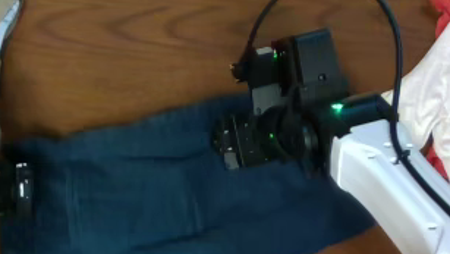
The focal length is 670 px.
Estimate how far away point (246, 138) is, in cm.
78.0
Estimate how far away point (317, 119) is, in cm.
61.8
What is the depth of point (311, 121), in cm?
63.3
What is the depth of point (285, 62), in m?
0.690
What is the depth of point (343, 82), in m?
0.669
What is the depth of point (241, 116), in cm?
77.5
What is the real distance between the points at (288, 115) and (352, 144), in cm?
15.3
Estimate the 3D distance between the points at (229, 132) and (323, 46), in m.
0.167
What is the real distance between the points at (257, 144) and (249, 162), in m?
0.023
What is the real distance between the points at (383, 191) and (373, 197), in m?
0.020
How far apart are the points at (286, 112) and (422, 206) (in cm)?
25.0
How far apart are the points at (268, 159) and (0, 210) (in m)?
0.321
